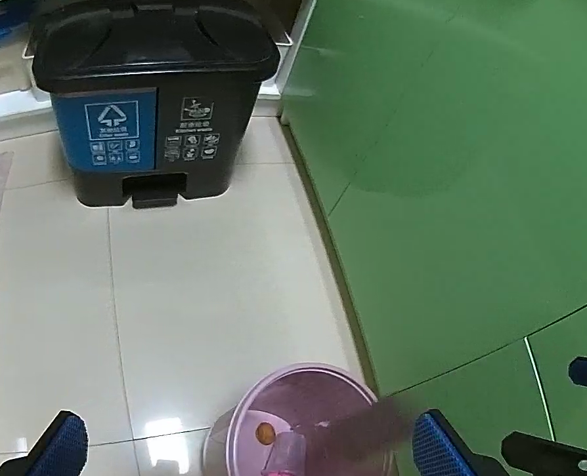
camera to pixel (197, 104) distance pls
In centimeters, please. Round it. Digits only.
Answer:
65
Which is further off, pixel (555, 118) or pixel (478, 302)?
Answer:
pixel (478, 302)
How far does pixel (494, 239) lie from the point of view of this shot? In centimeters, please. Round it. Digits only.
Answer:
45
